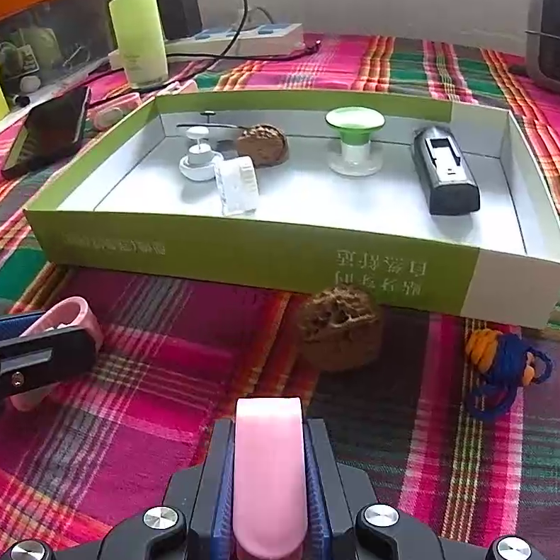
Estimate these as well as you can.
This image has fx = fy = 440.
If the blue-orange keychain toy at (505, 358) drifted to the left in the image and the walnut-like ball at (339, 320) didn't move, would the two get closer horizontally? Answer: yes
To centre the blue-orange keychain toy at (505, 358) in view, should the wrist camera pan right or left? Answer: right
